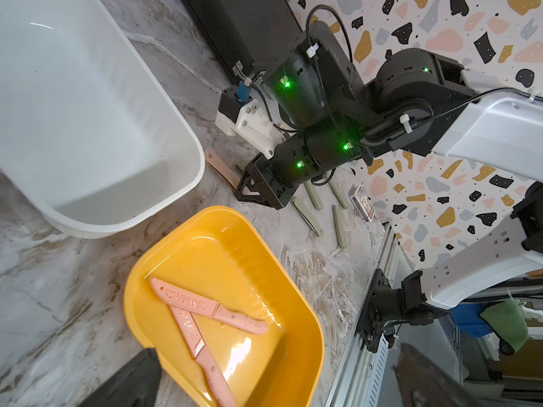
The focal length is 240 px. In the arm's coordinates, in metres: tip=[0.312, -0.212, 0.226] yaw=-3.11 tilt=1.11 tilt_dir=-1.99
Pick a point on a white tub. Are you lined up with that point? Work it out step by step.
White tub: at (52, 92)
Going straight down, the gripper lands at: (137, 356)
Offset right in the image ~ -0.139 m
Offset up in the image ~ 0.230 m
Image right, in the arm's axes = (cos(yaw), sin(yaw)) = (cos(-3.11), sin(-3.11)) = (-1.000, -0.032)
Image up, in the arm's axes = (-sin(yaw), cos(yaw)) = (0.032, -1.000)
Move = offset right * image right + offset up * image up = -0.139 * (-1.000, -0.032) + 0.230 * (0.032, -1.000) = (0.146, -0.226) m
Goal = tip + move = (0.312, -0.212) + (0.146, -0.226) = (0.458, -0.438) m
Distance to move = sqrt(0.146**2 + (-0.226)**2) = 0.269 m
Lined up (within 0.02 m)? 0.269 >= 0.02, so no
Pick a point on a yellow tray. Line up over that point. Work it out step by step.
Yellow tray: at (214, 257)
Going straight down, the gripper lands at: (137, 356)
Offset right in the image ~ 0.064 m
Offset up in the image ~ 0.108 m
Image right, in the arm's axes = (cos(yaw), sin(yaw)) = (cos(-3.11), sin(-3.11)) = (-1.000, -0.032)
Image up, in the arm's axes = (-sin(yaw), cos(yaw)) = (0.032, -1.000)
Move = offset right * image right + offset up * image up = 0.064 * (-1.000, -0.032) + 0.108 * (0.032, -1.000) = (-0.061, -0.110) m
Goal = tip + move = (0.312, -0.212) + (-0.061, -0.110) = (0.251, -0.322) m
Distance to move = sqrt((-0.061)**2 + (-0.110)**2) = 0.126 m
Lined up to begin with (within 0.02 m)? 0.126 >= 0.02, so no
